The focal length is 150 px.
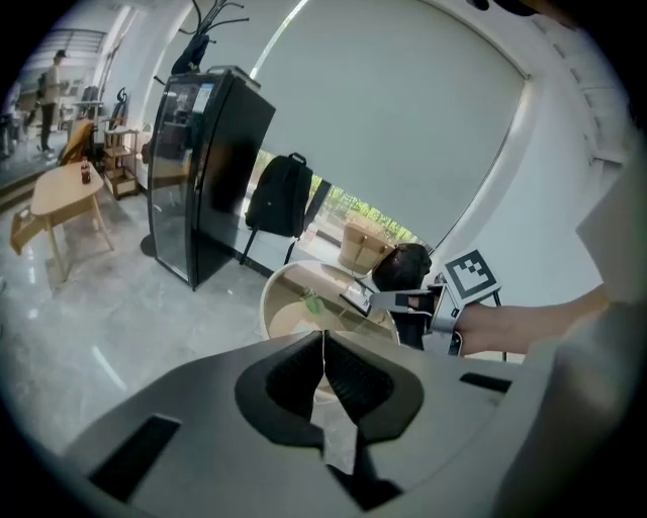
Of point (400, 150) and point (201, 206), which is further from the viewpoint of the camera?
point (400, 150)

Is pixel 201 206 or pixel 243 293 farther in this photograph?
pixel 243 293

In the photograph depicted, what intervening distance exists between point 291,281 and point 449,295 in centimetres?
54.2

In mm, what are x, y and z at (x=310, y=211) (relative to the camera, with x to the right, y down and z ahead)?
(-91, -323, 1094)

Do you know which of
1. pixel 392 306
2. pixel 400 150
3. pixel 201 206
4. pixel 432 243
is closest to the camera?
pixel 392 306

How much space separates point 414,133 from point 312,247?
1006 mm

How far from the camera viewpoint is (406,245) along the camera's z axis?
3.033 feet

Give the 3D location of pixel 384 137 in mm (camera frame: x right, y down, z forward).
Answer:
(378, -731, 762)

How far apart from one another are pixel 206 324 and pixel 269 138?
1.23 meters

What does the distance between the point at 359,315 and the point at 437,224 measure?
2.864 feet

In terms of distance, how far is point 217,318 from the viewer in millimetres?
733

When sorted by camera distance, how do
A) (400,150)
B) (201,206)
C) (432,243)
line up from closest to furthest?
(201,206) < (400,150) < (432,243)

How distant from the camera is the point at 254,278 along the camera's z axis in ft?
3.57

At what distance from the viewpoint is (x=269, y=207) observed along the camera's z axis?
842mm

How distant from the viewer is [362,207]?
1.12 meters

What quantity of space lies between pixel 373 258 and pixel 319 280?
1.478ft

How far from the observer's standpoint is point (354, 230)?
0.93 metres

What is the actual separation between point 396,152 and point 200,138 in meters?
1.01

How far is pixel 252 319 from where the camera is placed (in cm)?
84.0

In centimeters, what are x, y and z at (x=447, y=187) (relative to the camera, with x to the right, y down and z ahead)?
(83.6, -45.9, 81.0)

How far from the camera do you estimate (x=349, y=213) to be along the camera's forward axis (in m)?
1.17

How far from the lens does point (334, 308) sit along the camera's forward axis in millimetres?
603
